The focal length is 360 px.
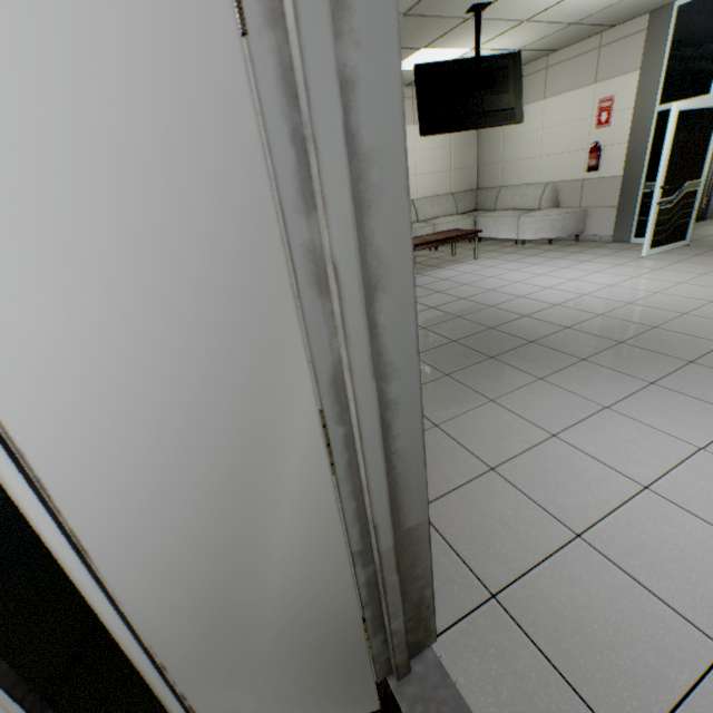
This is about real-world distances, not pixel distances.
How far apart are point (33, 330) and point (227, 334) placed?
26cm

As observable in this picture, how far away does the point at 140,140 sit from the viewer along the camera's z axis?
1.48 feet

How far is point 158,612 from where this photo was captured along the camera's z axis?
0.78m

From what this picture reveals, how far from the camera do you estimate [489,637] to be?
1.28 meters

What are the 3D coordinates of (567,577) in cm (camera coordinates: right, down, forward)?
(84, 89, 143)

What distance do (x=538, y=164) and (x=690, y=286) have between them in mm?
4683

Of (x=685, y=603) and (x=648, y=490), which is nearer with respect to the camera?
(x=685, y=603)

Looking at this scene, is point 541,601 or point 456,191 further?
point 456,191

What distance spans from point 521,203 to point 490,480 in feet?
25.1

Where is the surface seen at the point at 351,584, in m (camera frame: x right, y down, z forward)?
(-0.01, 0.55, 0.87)

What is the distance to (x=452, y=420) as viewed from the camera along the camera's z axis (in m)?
2.44

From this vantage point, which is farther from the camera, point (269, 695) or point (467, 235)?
point (467, 235)

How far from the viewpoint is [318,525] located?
0.77 m

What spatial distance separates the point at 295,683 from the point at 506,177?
958cm

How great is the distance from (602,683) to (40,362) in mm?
1721

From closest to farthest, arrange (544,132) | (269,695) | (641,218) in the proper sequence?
(269,695), (641,218), (544,132)

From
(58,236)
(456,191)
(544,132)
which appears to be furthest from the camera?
(456,191)

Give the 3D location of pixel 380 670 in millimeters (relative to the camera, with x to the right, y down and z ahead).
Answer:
(79, 1040, 1183)

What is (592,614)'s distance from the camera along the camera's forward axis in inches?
51.3

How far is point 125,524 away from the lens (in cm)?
67

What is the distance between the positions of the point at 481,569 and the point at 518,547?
0.20 m

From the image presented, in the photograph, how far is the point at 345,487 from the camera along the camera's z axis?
841 millimetres

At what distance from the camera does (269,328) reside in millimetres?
577
